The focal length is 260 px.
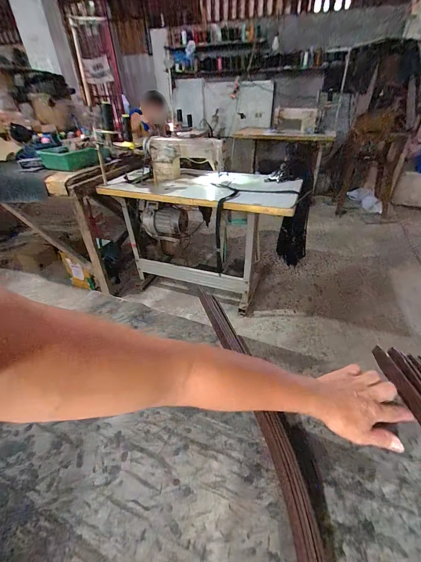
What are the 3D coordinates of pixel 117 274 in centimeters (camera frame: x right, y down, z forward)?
(-72.8, -4.8, 202.1)

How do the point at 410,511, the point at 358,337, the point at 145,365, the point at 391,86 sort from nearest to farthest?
the point at 145,365 < the point at 410,511 < the point at 358,337 < the point at 391,86

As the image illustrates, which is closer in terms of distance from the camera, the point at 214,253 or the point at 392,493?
the point at 392,493

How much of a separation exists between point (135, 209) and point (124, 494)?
147.2 centimetres

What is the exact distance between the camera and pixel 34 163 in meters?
1.419

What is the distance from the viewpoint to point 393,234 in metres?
2.395

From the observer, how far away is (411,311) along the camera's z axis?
1875 mm

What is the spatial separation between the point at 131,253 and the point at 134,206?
0.431 meters

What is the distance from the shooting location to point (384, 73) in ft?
6.483

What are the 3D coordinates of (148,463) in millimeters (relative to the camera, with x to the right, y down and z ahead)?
(-86, 252, 357)

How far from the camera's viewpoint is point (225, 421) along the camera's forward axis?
1.309 feet

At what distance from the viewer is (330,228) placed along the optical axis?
2.659 m

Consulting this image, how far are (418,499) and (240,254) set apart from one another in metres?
2.305

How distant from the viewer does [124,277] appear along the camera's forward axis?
6.645 feet

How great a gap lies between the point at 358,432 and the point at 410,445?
7.9 centimetres

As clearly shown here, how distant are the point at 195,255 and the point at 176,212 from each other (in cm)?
81.6

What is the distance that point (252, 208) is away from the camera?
1188 millimetres

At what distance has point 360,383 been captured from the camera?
0.397 metres

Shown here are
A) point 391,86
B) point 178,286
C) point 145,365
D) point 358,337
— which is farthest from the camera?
point 391,86

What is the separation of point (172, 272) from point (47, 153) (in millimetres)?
952

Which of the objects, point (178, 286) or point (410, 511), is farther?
point (178, 286)

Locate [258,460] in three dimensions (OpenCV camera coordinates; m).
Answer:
(0.067, 0.251, 0.360)

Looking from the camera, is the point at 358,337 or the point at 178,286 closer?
the point at 358,337
